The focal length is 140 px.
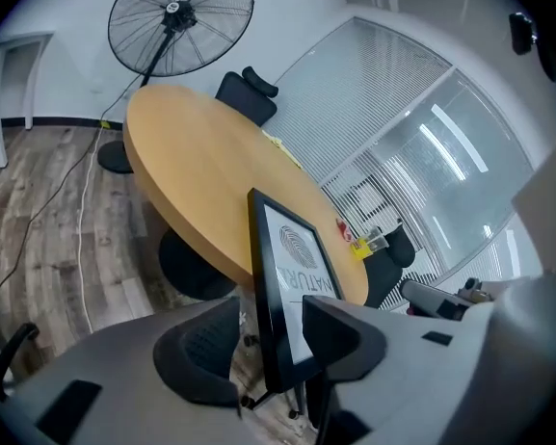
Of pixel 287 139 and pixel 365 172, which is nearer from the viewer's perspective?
pixel 365 172

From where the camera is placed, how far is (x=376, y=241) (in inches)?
18.99

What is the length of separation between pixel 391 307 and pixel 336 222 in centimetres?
89.5

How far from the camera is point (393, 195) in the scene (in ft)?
2.727

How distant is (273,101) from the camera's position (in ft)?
3.776

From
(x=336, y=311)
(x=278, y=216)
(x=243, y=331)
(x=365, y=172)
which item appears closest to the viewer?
(x=336, y=311)

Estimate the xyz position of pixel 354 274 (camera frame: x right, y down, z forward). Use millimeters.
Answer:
(201, 137, 346)

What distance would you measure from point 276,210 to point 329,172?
96.7 cm

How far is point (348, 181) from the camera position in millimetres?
967

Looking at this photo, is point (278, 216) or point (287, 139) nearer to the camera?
point (278, 216)

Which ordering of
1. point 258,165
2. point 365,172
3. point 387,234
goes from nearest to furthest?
point 258,165, point 387,234, point 365,172

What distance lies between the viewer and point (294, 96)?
1.054 meters

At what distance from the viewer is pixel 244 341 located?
2.237ft

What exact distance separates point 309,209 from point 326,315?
0.335 m

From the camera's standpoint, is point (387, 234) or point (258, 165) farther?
point (387, 234)

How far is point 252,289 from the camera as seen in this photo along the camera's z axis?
12.7 cm

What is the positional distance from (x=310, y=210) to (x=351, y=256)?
214 mm

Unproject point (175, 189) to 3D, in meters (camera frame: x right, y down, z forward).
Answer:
(-0.090, -0.030, 0.110)

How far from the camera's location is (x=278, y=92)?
1.119 meters

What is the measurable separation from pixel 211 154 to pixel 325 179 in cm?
95.4

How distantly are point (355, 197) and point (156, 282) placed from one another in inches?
51.99

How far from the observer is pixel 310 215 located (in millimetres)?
355

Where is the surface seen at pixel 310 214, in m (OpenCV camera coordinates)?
(0.083, -0.021, 0.362)
